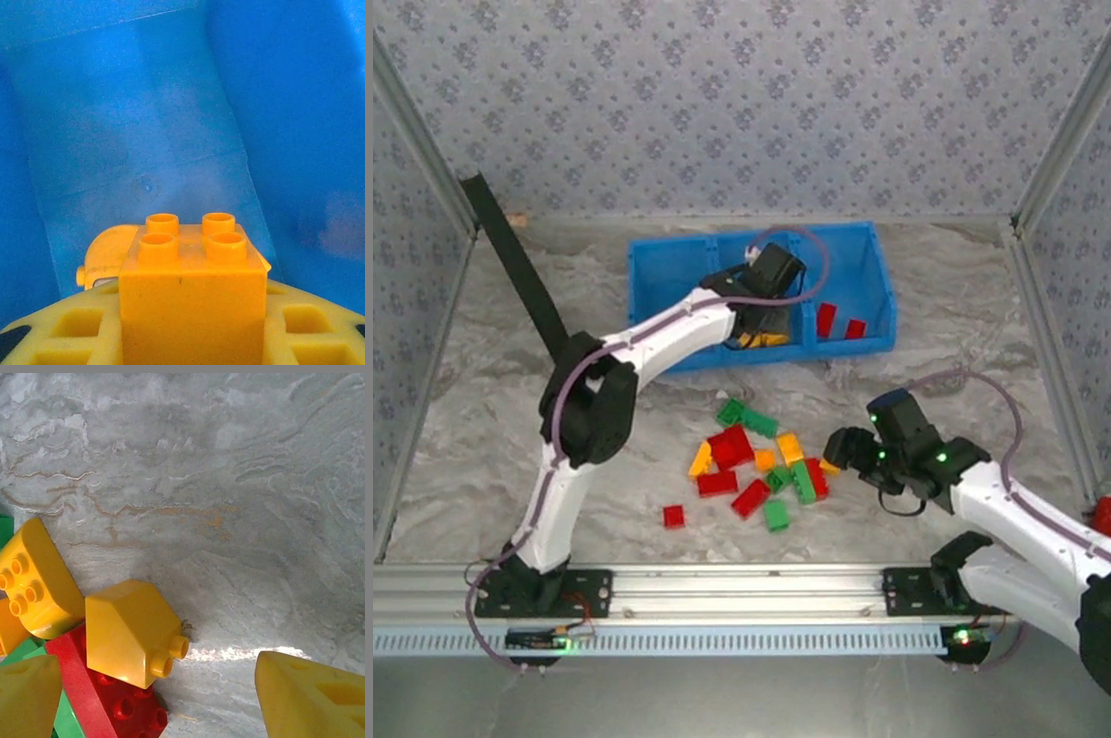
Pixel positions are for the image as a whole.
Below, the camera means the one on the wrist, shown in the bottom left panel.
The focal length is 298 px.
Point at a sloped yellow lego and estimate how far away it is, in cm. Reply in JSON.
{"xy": [128, 631], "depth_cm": 10.9}
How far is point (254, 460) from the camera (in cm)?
10.8
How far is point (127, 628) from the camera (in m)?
0.109
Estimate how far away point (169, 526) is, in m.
0.129
